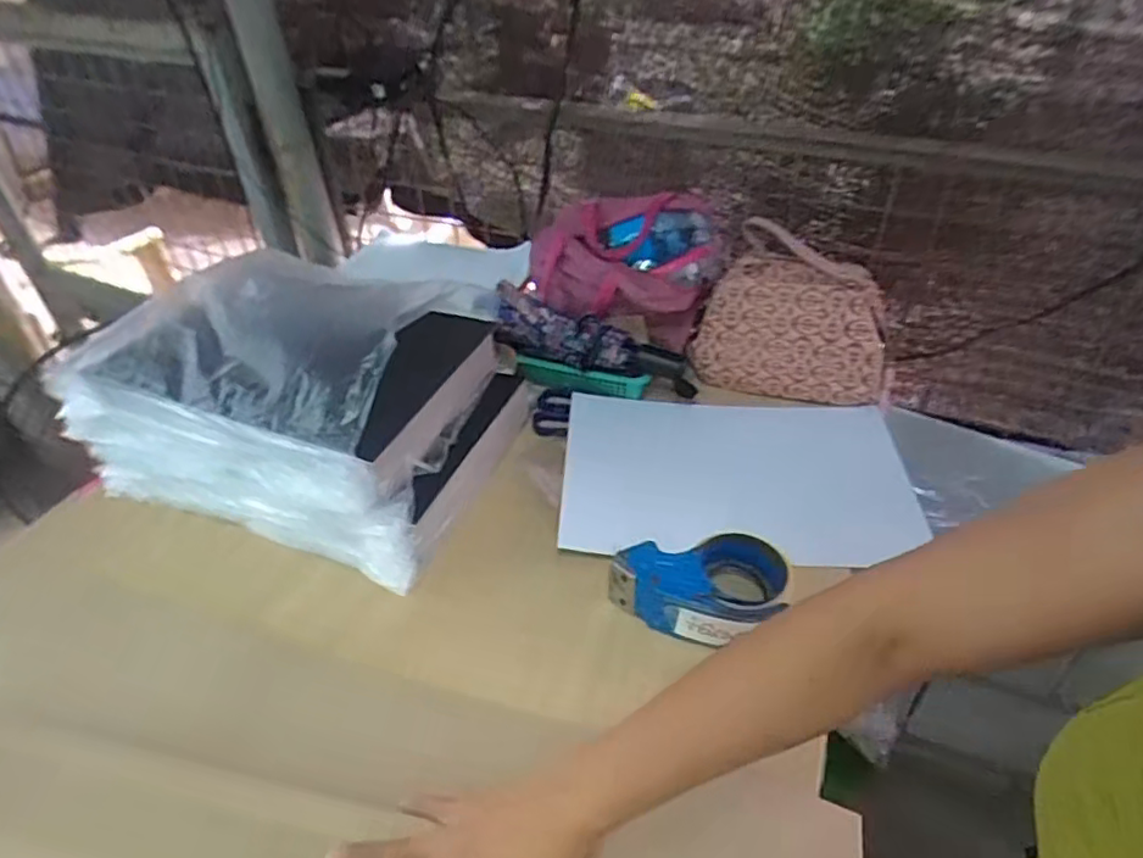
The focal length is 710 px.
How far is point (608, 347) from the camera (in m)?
0.85
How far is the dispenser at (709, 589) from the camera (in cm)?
65.4
